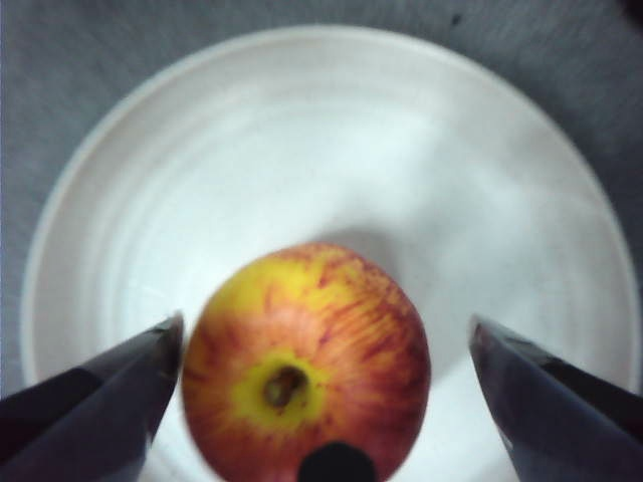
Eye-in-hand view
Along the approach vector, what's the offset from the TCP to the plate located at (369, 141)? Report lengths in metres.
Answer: 0.06
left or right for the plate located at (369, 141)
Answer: right
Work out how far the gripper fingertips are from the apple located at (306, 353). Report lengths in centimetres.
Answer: 3
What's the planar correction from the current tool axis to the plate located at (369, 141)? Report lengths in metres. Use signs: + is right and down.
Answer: 0.02, -0.05
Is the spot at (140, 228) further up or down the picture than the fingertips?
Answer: up
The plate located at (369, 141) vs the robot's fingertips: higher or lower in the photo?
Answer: higher
